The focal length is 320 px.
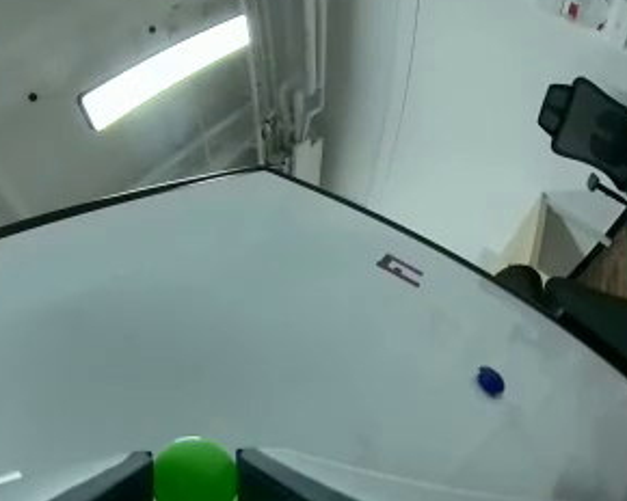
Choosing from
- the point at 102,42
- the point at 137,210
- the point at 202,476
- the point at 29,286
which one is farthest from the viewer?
the point at 102,42

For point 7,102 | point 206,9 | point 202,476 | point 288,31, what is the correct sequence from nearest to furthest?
1. point 202,476
2. point 7,102
3. point 206,9
4. point 288,31

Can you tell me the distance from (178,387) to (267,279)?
0.511 feet

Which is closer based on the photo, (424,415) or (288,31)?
(424,415)

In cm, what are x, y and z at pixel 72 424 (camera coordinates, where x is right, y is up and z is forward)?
(-12.9, -10.1, 13.3)

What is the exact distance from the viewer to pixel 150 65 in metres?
1.39

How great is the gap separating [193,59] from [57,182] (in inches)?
53.58

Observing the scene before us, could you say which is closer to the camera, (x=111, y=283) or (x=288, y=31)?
(x=111, y=283)

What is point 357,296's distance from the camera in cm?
35.1

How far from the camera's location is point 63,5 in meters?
1.45

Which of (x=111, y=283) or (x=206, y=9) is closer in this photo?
(x=111, y=283)

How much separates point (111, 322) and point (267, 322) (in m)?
0.13

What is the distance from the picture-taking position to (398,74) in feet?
10.42

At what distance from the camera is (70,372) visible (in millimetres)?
158

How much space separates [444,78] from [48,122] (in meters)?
3.33

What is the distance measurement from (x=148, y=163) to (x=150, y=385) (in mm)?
2786

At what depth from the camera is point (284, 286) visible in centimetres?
32.4

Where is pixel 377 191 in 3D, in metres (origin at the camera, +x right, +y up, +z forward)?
(0.741, 0.679, 3.978)

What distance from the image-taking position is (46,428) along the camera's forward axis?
12.3cm

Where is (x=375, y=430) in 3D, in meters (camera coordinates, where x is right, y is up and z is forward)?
(0.048, -0.120, 0.215)

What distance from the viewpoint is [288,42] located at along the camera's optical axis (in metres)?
2.83

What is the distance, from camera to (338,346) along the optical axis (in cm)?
27.5

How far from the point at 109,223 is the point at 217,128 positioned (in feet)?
9.09
